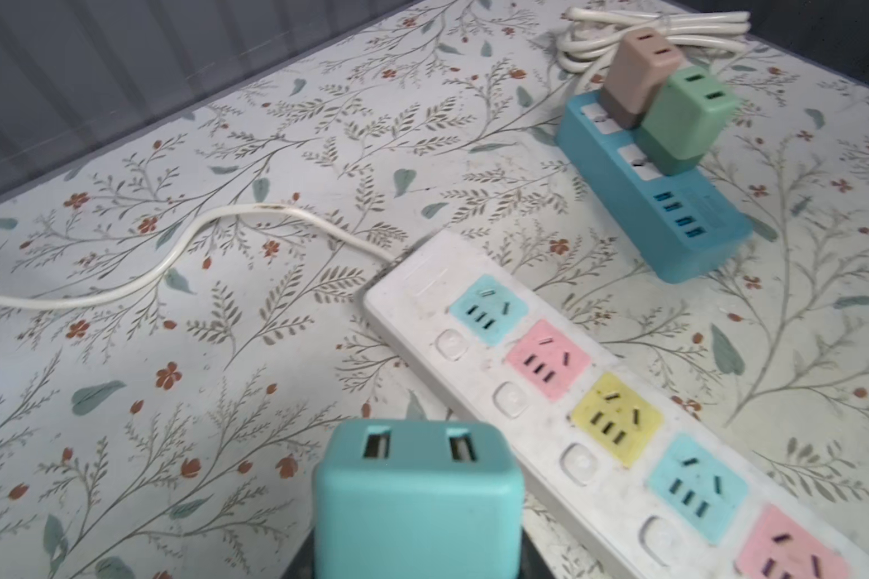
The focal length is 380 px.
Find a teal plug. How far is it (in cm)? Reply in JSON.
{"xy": [419, 486], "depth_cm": 6.9}
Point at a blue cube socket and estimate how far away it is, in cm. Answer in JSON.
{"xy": [683, 225], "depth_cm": 24.1}
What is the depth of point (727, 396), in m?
0.221
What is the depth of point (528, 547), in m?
0.083
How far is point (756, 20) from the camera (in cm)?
43.6
